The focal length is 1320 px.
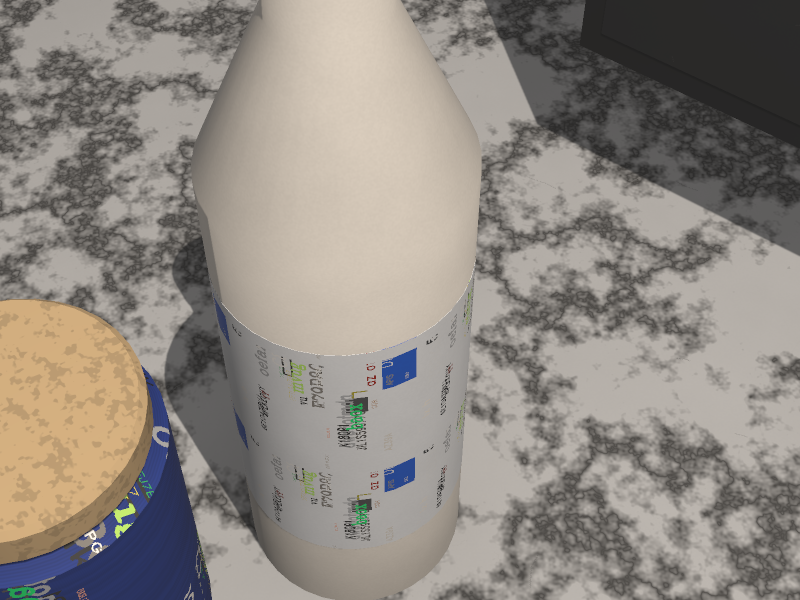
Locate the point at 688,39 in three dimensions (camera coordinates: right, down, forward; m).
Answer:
(0.108, -0.097, 0.495)

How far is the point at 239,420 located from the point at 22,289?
184 mm

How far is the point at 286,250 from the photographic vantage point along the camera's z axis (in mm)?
322

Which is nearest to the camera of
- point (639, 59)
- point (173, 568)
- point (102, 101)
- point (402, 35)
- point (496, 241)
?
point (402, 35)

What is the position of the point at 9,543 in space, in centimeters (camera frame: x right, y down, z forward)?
(-10.0, 6.2, 33.9)

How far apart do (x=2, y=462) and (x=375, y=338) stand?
104mm

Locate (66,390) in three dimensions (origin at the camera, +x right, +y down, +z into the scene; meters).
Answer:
(-0.092, 0.025, 0.364)

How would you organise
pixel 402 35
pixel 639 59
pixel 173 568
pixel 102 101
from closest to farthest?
pixel 402 35
pixel 173 568
pixel 639 59
pixel 102 101

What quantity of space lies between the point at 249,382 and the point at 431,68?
0.368 ft

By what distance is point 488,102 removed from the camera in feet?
2.05

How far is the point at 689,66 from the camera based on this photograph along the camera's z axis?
50.4 centimetres

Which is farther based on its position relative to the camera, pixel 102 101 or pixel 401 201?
pixel 102 101

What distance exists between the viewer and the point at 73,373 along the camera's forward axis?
0.37m

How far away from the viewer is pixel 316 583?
1.521 feet

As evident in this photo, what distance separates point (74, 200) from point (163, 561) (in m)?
0.24

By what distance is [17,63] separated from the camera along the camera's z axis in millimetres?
643

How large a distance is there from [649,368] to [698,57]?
124 millimetres

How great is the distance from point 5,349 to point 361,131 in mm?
132

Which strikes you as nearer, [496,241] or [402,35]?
[402,35]

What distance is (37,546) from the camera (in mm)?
344

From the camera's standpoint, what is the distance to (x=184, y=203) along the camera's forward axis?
0.59 m

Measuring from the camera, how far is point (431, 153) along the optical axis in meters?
0.32

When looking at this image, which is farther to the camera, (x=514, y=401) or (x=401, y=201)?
(x=514, y=401)
